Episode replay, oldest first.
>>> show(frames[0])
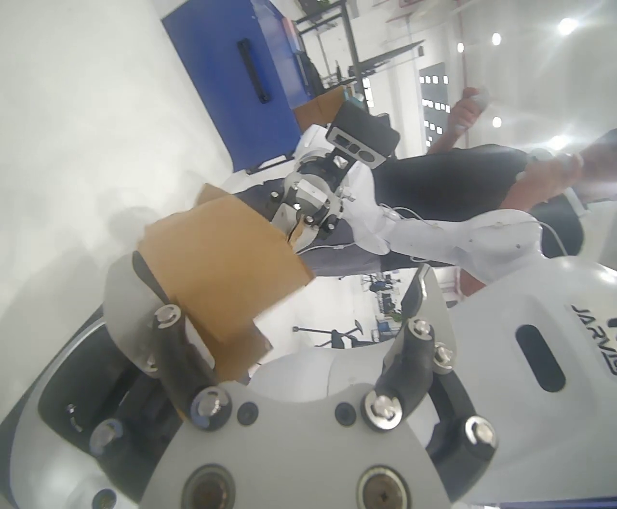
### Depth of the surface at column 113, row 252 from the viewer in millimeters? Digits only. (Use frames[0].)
294

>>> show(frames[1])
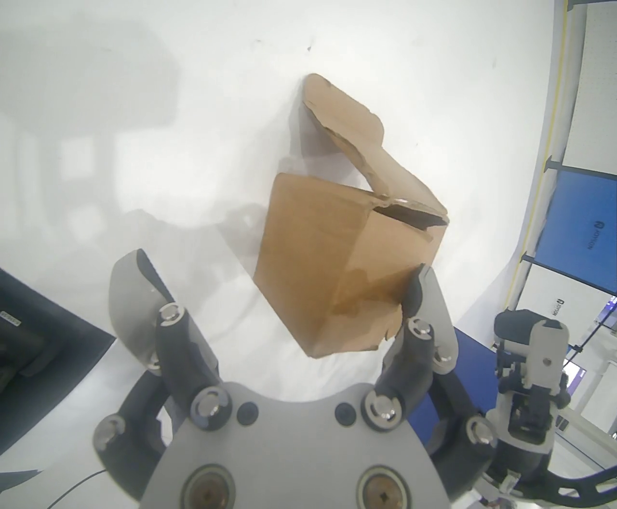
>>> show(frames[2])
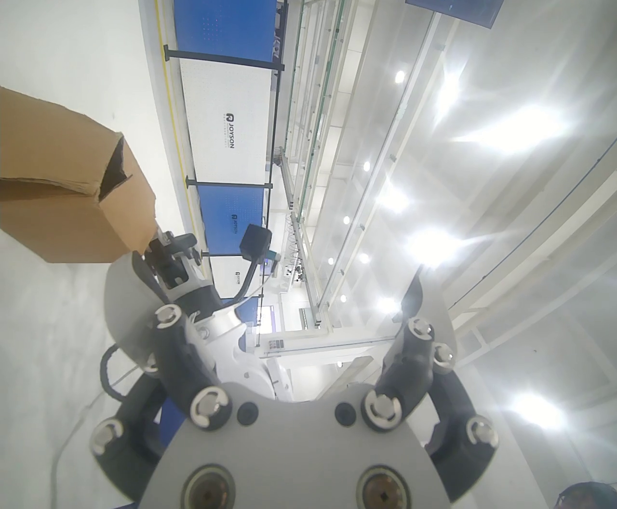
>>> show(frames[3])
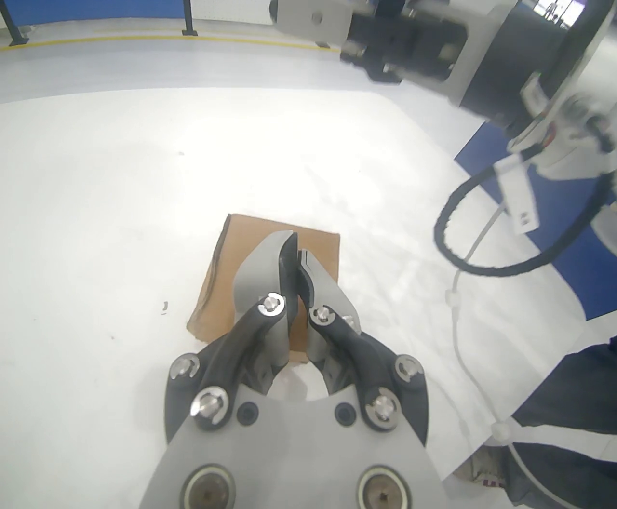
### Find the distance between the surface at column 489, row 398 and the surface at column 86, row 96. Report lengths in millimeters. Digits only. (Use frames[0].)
626

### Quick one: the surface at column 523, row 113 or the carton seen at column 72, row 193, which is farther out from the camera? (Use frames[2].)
surface at column 523, row 113

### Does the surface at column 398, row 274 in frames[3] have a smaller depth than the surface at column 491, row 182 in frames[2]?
yes

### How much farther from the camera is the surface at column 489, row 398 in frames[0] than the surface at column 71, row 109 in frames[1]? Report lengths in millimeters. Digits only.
144

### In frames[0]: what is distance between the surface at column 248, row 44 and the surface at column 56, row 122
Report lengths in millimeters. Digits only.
459

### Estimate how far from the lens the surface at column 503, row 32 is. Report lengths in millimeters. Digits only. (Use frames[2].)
2822

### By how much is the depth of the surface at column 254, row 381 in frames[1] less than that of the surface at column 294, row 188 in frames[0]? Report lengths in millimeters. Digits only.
44

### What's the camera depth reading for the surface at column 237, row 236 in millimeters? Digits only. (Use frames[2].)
3929

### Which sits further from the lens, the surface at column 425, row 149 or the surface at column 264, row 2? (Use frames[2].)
surface at column 425, row 149

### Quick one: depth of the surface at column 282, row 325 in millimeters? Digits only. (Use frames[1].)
217

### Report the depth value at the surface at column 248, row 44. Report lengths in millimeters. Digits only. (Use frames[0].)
516

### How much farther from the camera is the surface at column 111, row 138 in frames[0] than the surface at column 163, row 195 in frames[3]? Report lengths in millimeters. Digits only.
61

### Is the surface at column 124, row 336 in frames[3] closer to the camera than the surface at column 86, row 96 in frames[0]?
yes

